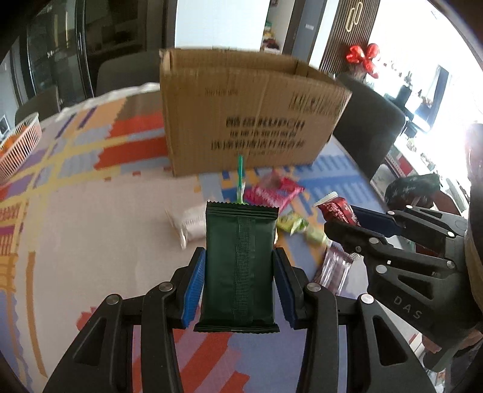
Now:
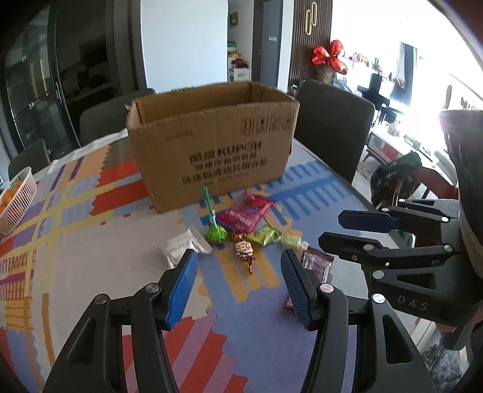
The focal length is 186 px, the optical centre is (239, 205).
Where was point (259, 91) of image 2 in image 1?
[305, 71]
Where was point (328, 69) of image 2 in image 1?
[360, 69]
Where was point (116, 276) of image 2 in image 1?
[115, 242]
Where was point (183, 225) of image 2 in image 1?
[200, 195]
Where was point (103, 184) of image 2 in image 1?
[114, 136]
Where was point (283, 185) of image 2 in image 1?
[312, 172]
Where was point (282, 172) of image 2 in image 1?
[313, 159]
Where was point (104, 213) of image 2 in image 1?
[110, 168]
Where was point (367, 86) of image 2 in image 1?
[394, 96]
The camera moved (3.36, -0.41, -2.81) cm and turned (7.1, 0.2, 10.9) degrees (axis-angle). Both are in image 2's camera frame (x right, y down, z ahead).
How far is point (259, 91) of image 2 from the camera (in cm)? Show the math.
Same point in image 1: (305, 71)
Lens distortion: too large to triangulate
Depth by eye ~ 30.2 cm
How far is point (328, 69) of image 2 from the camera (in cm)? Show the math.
Same point in image 1: (360, 69)
Lens distortion: too large to triangulate
Depth by eye ~ 183.1 cm
